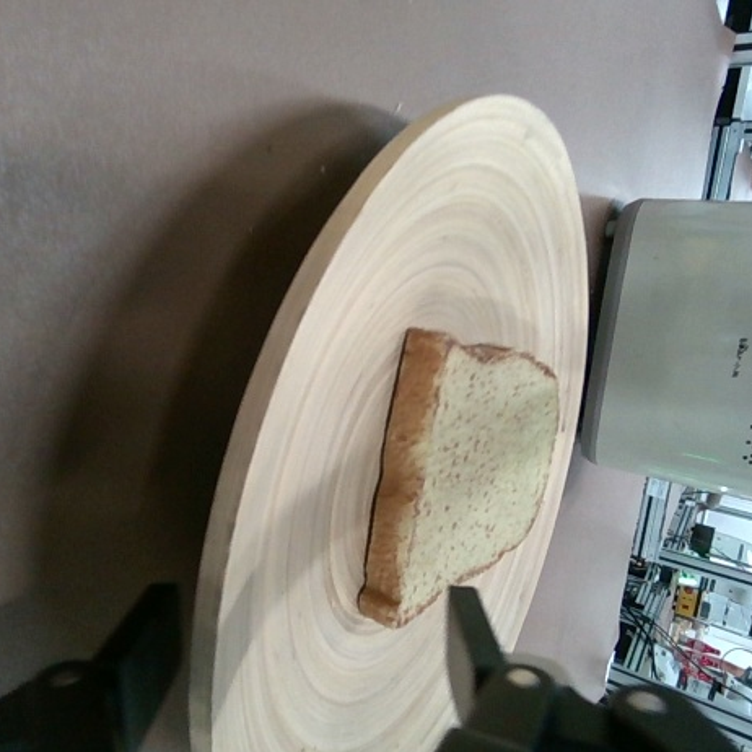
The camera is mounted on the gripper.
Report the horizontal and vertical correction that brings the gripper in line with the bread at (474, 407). 5.8 cm right / 5.1 cm up.
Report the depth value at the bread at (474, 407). 24.9 cm.
